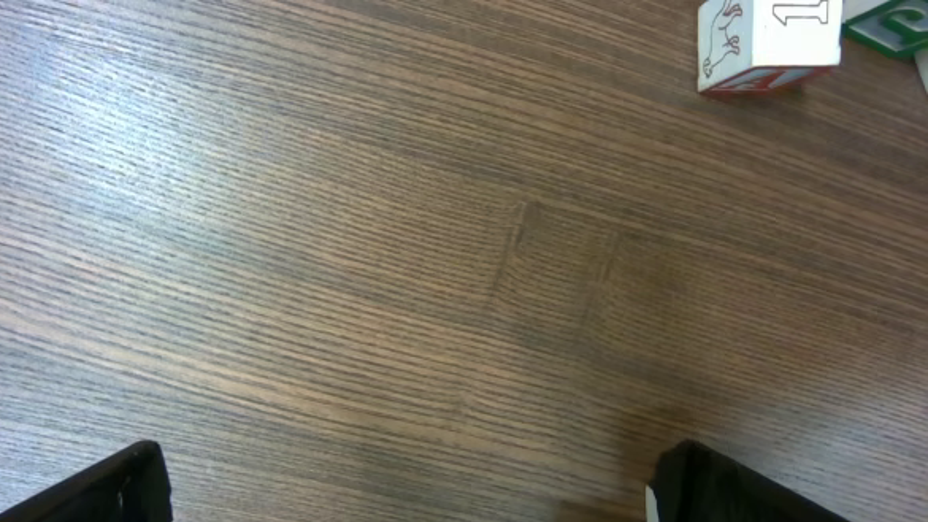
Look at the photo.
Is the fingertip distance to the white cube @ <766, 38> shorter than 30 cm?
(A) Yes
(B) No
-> A
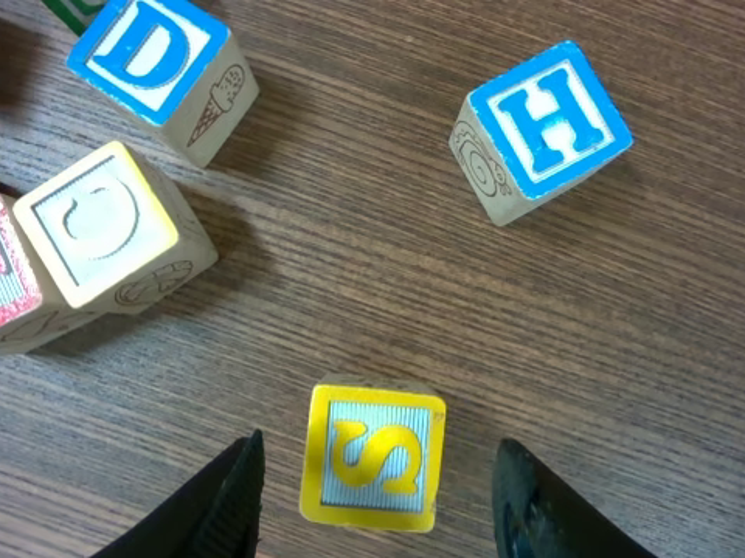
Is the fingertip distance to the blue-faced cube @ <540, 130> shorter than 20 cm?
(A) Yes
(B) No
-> A
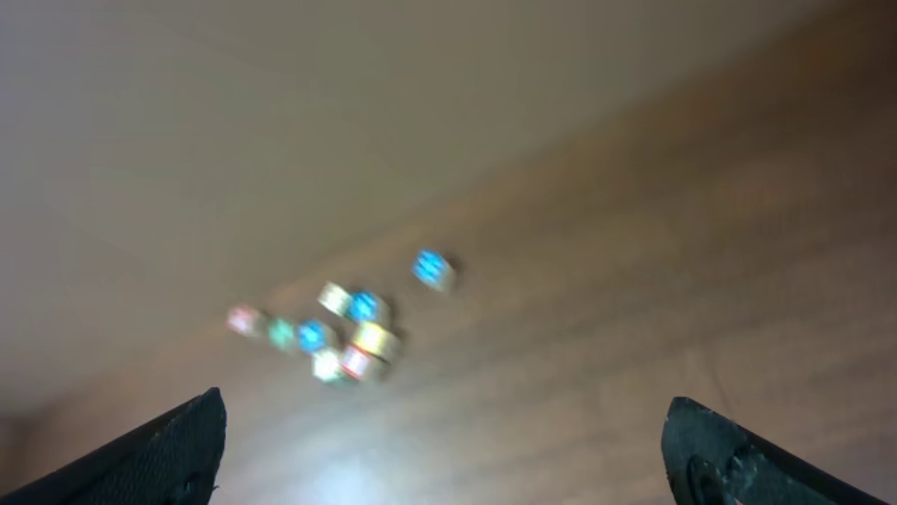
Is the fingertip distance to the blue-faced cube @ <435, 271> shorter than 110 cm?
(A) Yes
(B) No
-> A
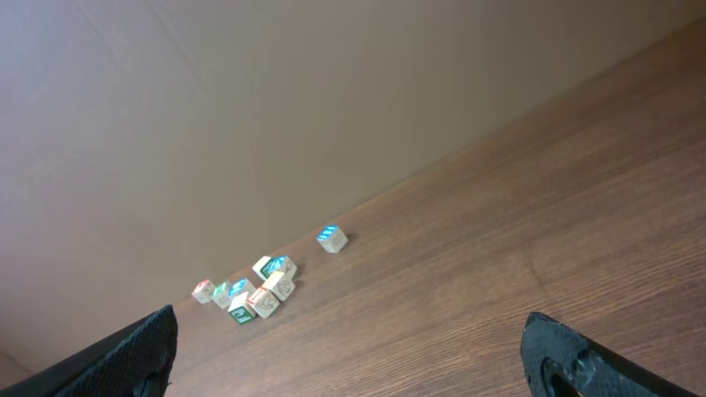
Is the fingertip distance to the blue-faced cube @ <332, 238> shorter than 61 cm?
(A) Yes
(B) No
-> A
